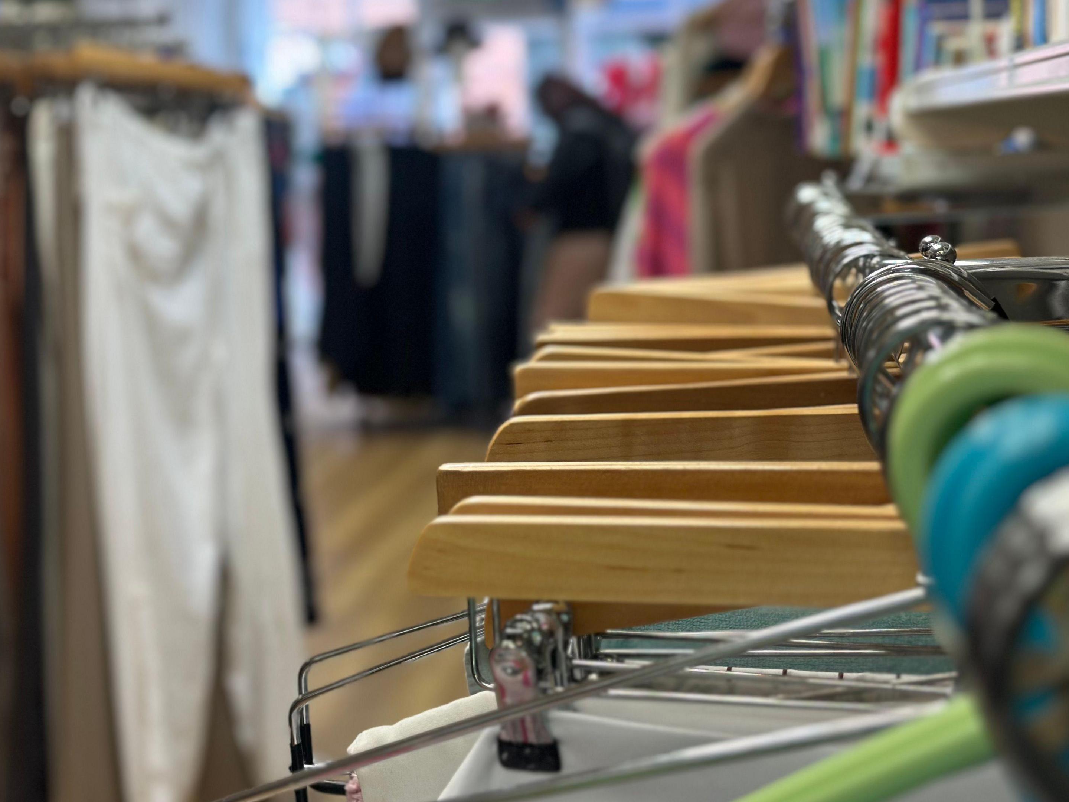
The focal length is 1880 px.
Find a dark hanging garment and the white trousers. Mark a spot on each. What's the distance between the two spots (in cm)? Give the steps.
Dark hanging garment: at (283, 381), depth ≈ 290.4 cm
White trousers: at (184, 440), depth ≈ 263.6 cm
Difference in the image plane ≈ 15.3 cm
Depth difference = 290.4 - 263.6 = 26.8 cm
Total distance = sqrt(difference in the image plane^2 + depth difference^2) = sqrt(15.3^2 + 26.8^2) = 30.9 cm
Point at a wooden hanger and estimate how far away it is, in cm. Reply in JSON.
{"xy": [664, 558], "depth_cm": 102.1}
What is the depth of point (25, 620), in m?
2.45
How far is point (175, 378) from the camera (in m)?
2.61
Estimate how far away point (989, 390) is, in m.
0.90
